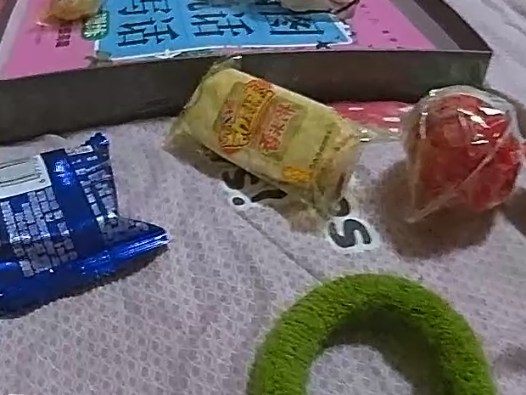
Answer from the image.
If y increases upward from the bottom of the image, is the y of the blue packet near (61, 234) minus the y of the yellow snack pack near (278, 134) positive or negative?
A. negative
B. positive
=> A.
To decrease the gap between the blue packet near (61, 234) and the yellow snack pack by moving only the blue packet near (61, 234), do I sweep it left or right in the image?
A. right
B. left
=> A.
Suppose the yellow snack pack is pushed on its right side, camera view. Does it slide toward the blue packet near (61, 234)?
A. yes
B. no
=> A.
